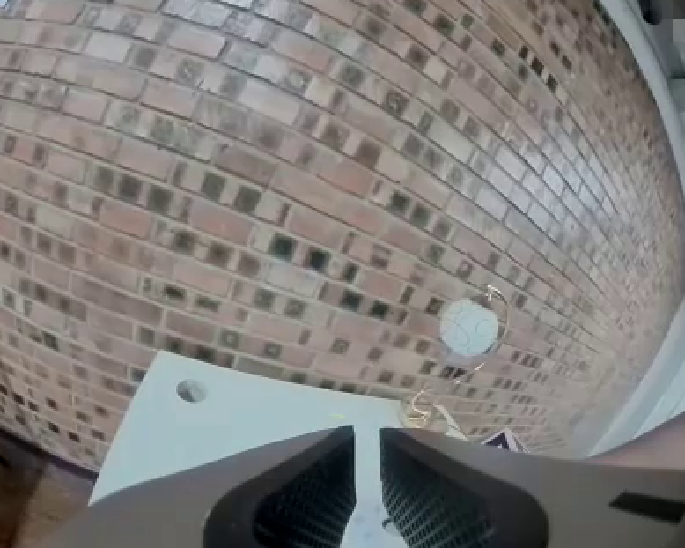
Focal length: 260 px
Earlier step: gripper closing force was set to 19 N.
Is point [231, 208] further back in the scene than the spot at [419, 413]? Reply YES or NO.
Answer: NO.
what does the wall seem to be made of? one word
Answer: Brick
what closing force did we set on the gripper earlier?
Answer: The gripper closing force was set to 19 N.
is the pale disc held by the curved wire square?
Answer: no, it's round
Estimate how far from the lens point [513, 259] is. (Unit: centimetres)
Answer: 69.2
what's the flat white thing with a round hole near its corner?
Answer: It looks like a white tabletop or desk.
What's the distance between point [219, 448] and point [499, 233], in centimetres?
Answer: 79.9
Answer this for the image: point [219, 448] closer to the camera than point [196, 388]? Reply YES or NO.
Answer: YES.
